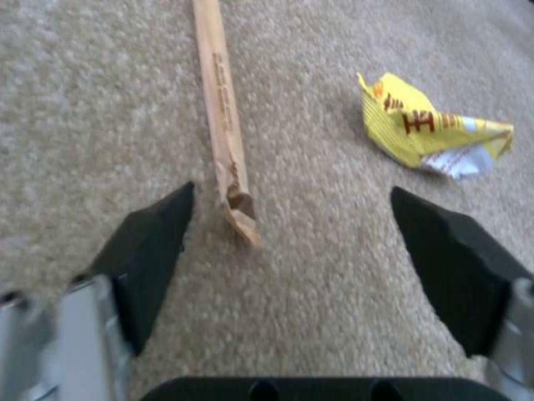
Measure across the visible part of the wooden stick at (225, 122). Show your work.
Real size ~ 1.7 cm
Opposite edges: (208, 125), (239, 120)
Apparent size = sqrt((239 - 208)**2 + (125 - 120)**2) = 31 px
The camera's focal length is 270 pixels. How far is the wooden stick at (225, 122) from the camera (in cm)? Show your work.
Distance = focal length * real size / apparent size = 270 * 1.7 / 31 = 14.8 cm
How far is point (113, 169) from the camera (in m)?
0.121
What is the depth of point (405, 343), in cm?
15.2
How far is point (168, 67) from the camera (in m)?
0.152
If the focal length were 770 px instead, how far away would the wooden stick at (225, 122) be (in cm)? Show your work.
Distance = focal length * real size / apparent size = 770 * 1.7 / 31 = 42.2 cm
